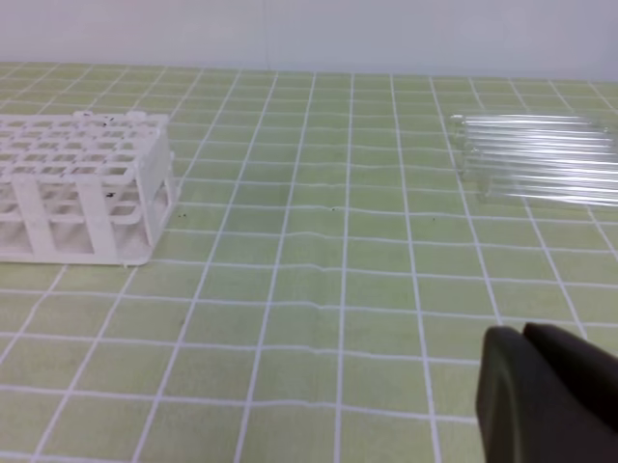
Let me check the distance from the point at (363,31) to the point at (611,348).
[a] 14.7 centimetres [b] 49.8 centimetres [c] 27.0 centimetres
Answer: b
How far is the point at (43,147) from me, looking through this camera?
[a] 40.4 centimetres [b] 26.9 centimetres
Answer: a
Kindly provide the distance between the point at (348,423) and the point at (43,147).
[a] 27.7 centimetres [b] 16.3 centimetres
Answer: a
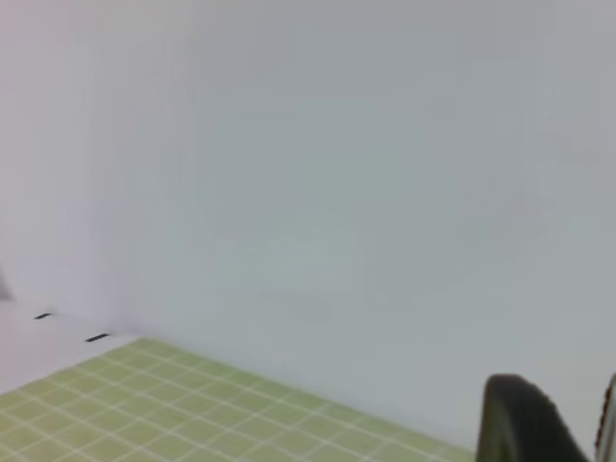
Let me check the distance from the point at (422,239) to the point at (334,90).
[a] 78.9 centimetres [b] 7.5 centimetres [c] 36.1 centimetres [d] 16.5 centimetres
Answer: d
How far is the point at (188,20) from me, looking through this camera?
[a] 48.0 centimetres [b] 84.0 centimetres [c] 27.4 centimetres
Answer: b
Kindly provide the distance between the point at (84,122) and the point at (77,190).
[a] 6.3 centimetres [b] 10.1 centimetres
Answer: b
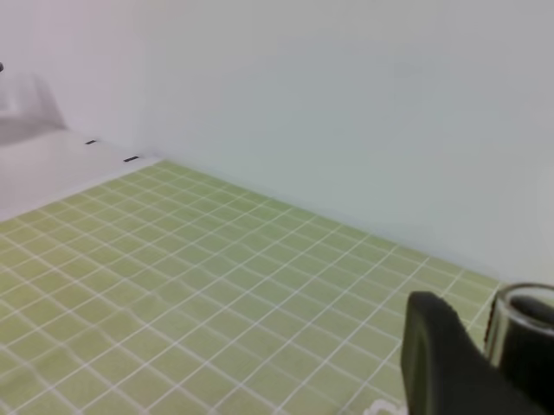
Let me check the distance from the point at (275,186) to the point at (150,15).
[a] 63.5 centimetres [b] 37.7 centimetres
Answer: b
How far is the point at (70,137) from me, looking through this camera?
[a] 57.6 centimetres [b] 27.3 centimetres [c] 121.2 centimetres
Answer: c
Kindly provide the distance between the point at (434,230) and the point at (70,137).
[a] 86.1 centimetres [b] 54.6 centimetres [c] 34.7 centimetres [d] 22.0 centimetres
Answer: a
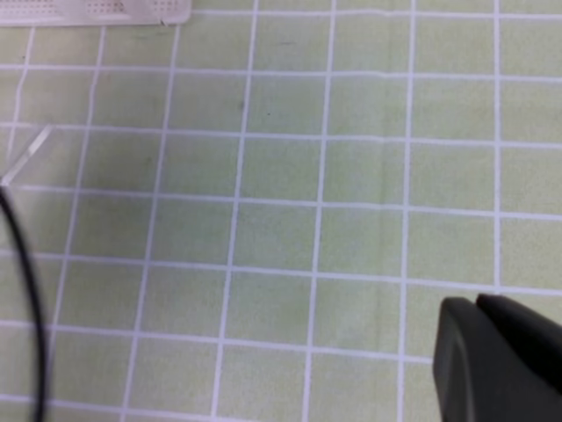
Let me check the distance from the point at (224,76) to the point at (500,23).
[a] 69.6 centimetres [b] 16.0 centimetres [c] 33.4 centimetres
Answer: b
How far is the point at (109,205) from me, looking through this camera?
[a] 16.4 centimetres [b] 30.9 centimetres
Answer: b
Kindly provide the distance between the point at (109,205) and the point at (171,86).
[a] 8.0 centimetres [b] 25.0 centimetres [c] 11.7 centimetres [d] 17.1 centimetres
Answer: a
